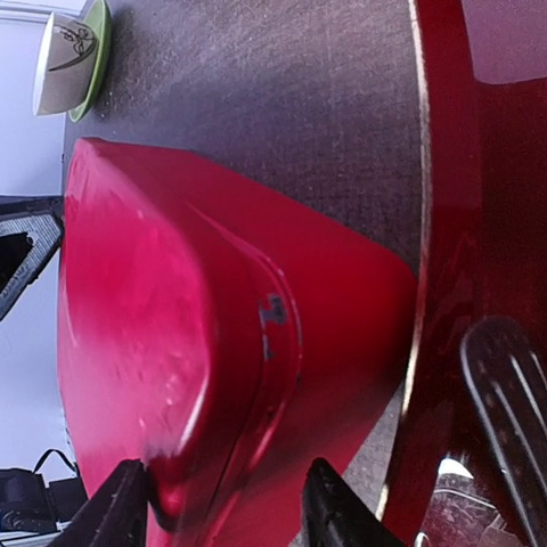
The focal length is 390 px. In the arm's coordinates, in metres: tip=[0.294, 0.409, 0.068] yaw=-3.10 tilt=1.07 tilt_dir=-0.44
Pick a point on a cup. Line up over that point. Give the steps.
Cup: pixel (68, 50)
Going straight down, the gripper lands at: (224, 478)
Gap right in the image ≈ -0.259 m
Gap up in the image ≈ 0.271 m
Image right, in the arm's axes = (cos(yaw), sin(yaw)) = (cos(-3.10), sin(-3.10)) = (-0.999, -0.042)
Image up, in the arm's axes = (-sin(yaw), cos(yaw)) = (0.042, -0.999)
Move = gap right * image right + gap up * image up = -0.259 * (-0.999, -0.042) + 0.271 * (0.042, -0.999) = (0.270, -0.260) m
Target = tip + move = (0.294, 0.409) + (0.270, -0.260) = (0.564, 0.149) m
Distance to move = sqrt(0.270^2 + (-0.260)^2) = 0.375 m
Lined up before moving (within 0.02 m)? 0.375 >= 0.02, so no
